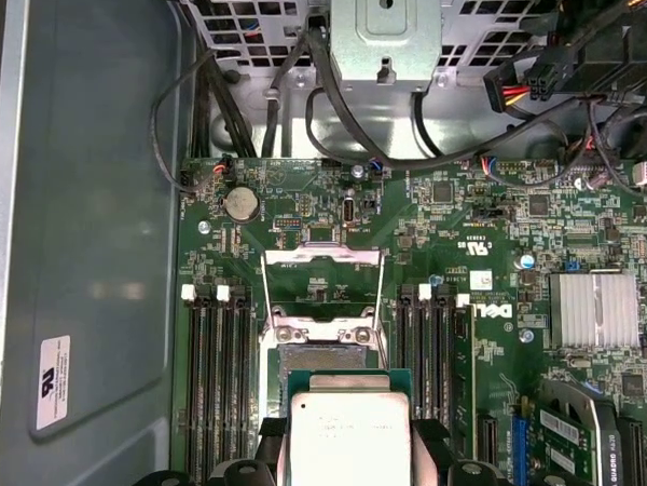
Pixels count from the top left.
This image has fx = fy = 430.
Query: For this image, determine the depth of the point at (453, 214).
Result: 0.261 m
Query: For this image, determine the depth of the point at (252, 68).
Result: 0.282 m
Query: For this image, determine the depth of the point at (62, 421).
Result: 0.152 m
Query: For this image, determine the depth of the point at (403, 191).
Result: 0.264 m
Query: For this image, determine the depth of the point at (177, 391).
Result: 0.252 m
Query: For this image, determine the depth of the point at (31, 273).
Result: 0.134 m
